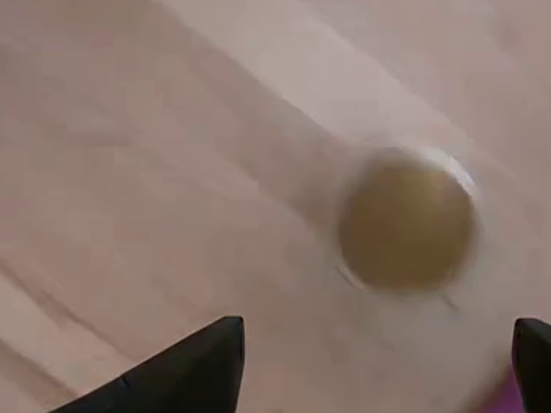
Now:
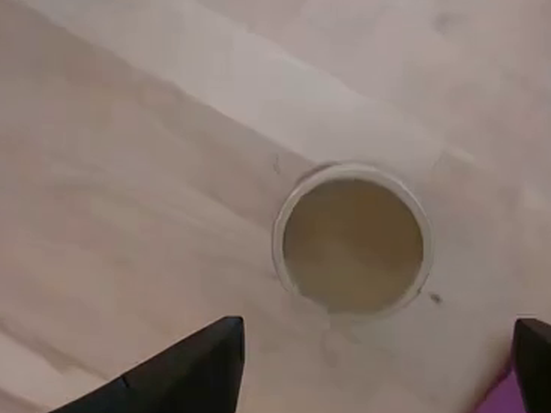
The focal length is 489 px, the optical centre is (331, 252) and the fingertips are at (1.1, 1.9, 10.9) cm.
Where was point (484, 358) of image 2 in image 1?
[485, 368]
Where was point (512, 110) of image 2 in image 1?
out of view
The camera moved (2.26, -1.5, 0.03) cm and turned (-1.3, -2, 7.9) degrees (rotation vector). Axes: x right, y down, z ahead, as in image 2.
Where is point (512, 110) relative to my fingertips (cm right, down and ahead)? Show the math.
Match in image 1: out of view, so can't triangulate
Estimated depth ~ 26.4 cm
Right of the camera = (x - centre x) * depth / focal length = (512 - 331) * 26.4 / 489 = 9.8 cm
Down from the camera = (y - centre y) * depth / focal length = (110 - 252) * 26.4 / 489 = -7.7 cm
From the fingertips = (right, down, depth) - fingertips = (9.8, -7.7, 26.4) - (1.1, 1.9, 10.9) = (8.7, -9.6, 15.5) cm
Between the fingers? no
